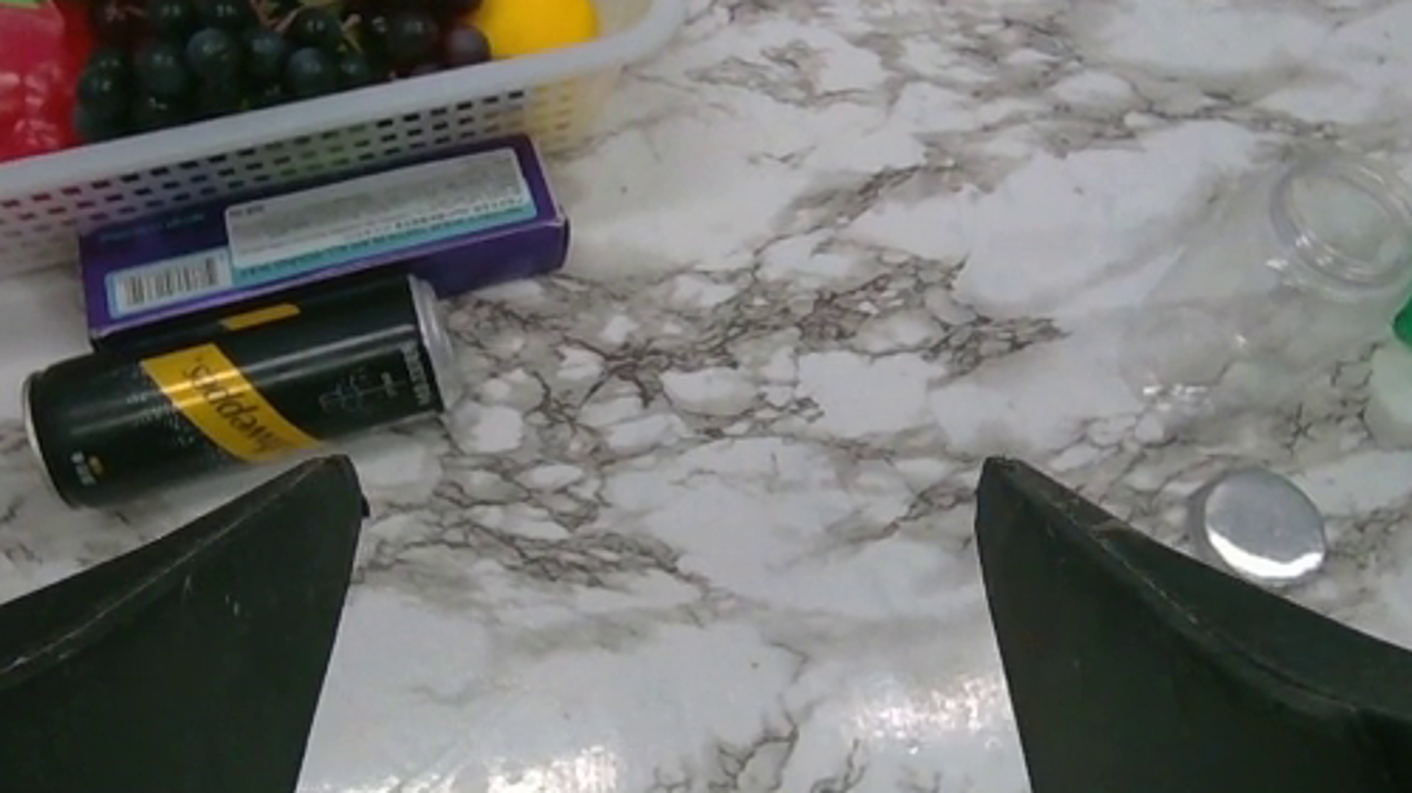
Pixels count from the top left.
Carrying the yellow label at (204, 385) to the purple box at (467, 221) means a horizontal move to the right in the frame.
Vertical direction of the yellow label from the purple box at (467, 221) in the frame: down
